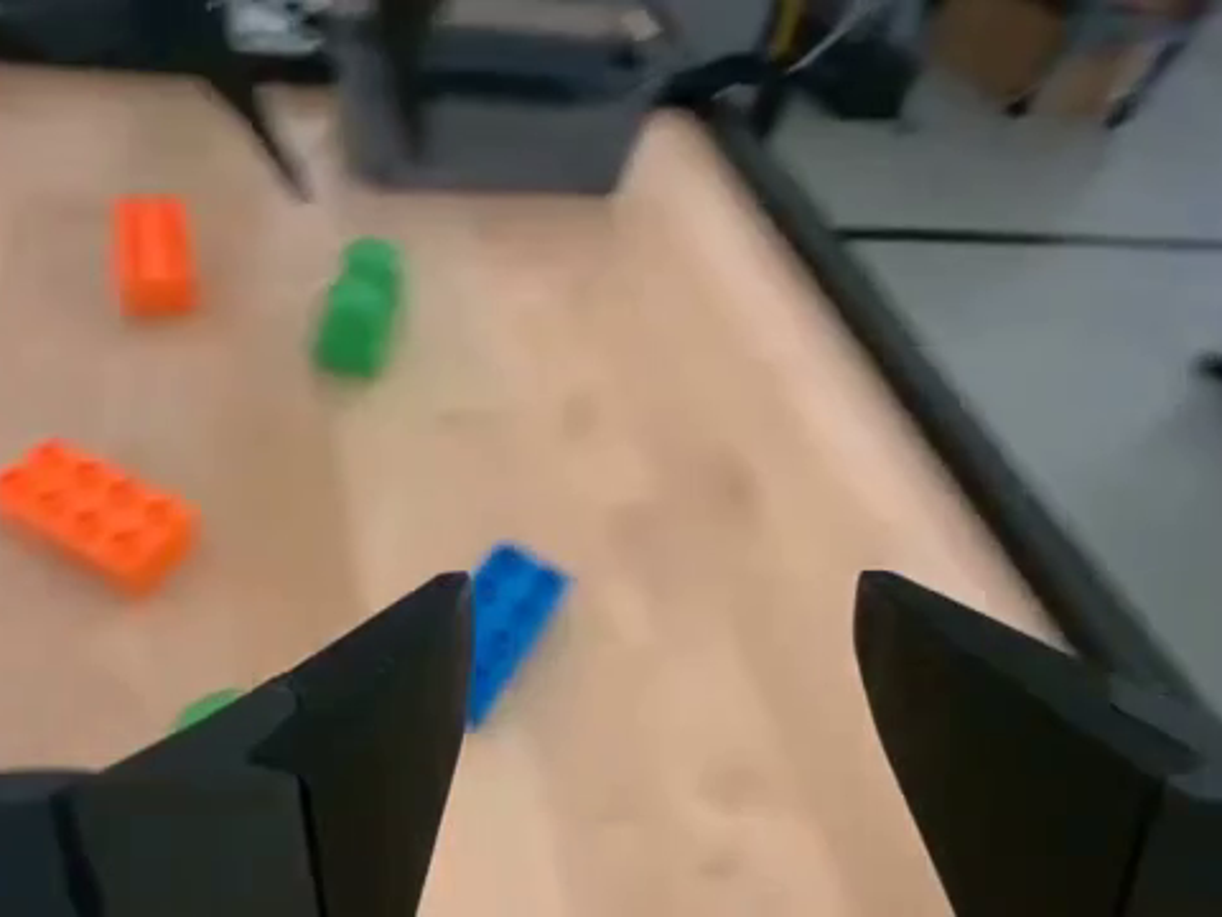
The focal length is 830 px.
(1) Approaching the small green two-stud plastic brick seen at (365, 294) to sweep it apart from the orange block seen at (115, 523): come at it from the left or right, in camera terms?
[A] left [B] right
Solution: A
(2) Should the camera swing right or left to carry the small green two-stud plastic brick seen at (365, 294) away from the centre of the view?
[A] right [B] left
Solution: A
(3) Ranking the objects by how close they appear to the image's bottom edge, closest first, does the small green two-stud plastic brick seen at (365, 294) rank above the orange block seen at (115, 523)?
[A] yes [B] no
Solution: B
(4) If you rotated this photo by 180 degrees, would the orange block seen at (115, 523) be the higher of the two, compared with the small green two-stud plastic brick seen at (365, 294)?
[A] yes [B] no
Solution: A
